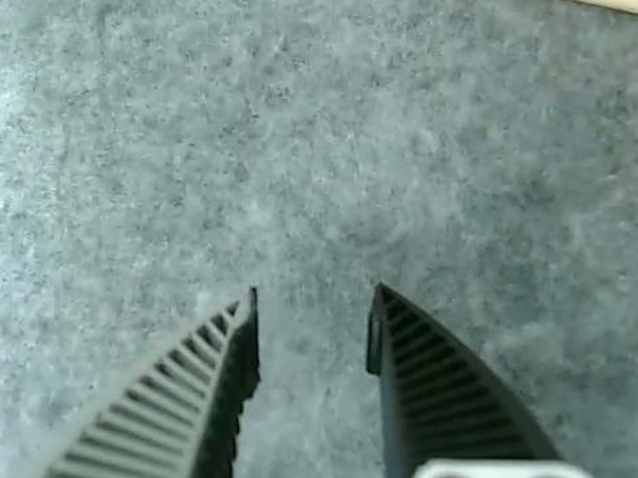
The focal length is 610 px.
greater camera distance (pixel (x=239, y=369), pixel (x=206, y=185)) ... pixel (x=206, y=185)
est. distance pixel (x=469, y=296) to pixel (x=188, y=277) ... 3.2 inches
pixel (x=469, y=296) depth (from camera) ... 6.8 inches
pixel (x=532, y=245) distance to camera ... 6.8 inches
